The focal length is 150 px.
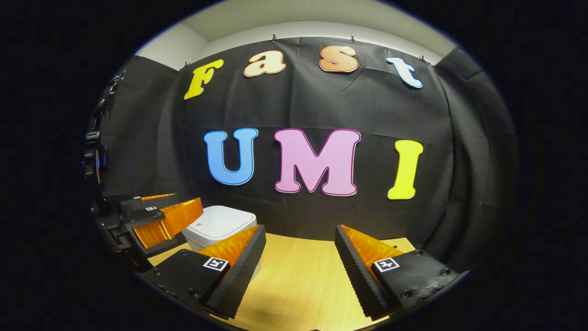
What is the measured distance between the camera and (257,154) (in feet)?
2.353

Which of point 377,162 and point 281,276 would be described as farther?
point 377,162

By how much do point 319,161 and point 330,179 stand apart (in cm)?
10.8

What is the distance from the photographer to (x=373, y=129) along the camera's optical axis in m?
0.625

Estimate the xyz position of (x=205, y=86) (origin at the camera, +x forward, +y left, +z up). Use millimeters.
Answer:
(697, 619, 638)

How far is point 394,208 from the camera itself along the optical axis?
2.134ft

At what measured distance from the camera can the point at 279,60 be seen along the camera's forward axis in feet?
2.129

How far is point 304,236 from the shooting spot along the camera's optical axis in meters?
0.775

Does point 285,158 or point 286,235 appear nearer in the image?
point 285,158

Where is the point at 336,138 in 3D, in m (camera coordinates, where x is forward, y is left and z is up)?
(0.642, -0.183, 0.161)

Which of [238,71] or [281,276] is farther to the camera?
[238,71]

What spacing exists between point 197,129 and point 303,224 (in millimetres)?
881

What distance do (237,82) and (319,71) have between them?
48.4 cm

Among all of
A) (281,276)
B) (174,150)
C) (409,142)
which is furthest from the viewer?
(174,150)

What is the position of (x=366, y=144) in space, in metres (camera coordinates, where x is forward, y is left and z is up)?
(0.630, -0.332, 0.135)

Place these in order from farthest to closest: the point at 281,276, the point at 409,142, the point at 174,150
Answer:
the point at 174,150, the point at 409,142, the point at 281,276

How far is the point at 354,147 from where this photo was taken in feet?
2.087

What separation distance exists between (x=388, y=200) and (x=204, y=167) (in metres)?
1.033

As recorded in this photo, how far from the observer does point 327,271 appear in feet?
1.666

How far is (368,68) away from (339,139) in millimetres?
592

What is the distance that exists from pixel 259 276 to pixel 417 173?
3.157 feet

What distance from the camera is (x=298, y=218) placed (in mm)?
742

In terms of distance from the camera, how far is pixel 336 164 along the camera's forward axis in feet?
2.153
